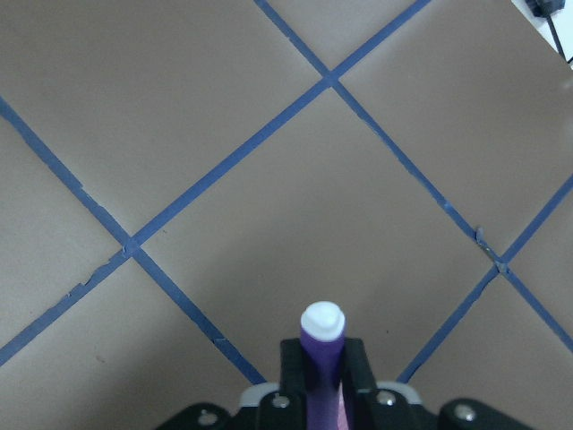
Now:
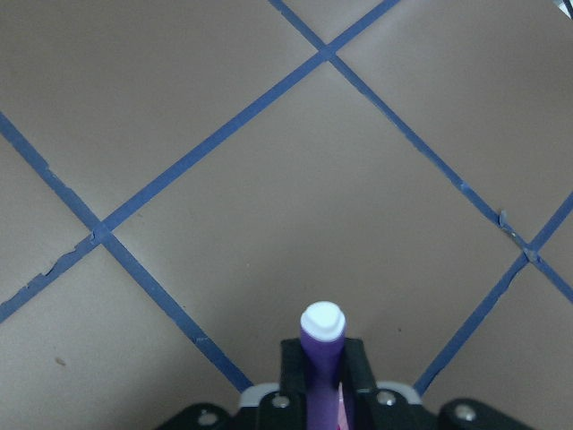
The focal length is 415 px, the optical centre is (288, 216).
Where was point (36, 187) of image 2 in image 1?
[72, 206]
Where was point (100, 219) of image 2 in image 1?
[130, 235]
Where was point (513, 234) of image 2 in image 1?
[487, 249]
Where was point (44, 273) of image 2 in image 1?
[83, 283]
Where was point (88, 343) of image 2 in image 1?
[122, 343]
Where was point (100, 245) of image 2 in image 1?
[131, 258]
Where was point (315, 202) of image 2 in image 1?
[318, 219]
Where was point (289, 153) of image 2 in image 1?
[295, 175]
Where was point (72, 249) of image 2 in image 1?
[107, 262]
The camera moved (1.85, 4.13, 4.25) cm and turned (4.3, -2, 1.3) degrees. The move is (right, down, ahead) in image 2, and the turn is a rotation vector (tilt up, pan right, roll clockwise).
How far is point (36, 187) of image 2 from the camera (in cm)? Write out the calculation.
Same point in image 1: (72, 206)
Lens distortion: small
Without the rotation = (72, 206) rotated by (-4.3, 2, -1.3) degrees = (90, 242)
Disparity in y = 242 - 187 = 55 px
Pixels from centre = 242 - 216 = 26 px
Depth = (focal length * move down - pixels from centre * move ahead) / disparity = (415 * 4.13 - 26 * 4.25) / 55 = (1713.95 - 110.5) / 55 = 1603.45 / 55 = 29.2 cm
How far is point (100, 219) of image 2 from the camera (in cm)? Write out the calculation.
Same point in image 1: (130, 235)
Lens distortion: small
Without the rotation = (130, 235) rotated by (-4.3, 2, -1.3) degrees = (146, 269)
Disparity in y = 269 - 219 = 50 px
Pixels from centre = 269 - 216 = 53 px
Depth = (focal length * move down - pixels from centre * move ahead) / disparity = (415 * 4.13 - 53 * 4.25) / 50 = (1713.95 - 225.25) / 50 = 1488.7 / 50 = 29.8 cm
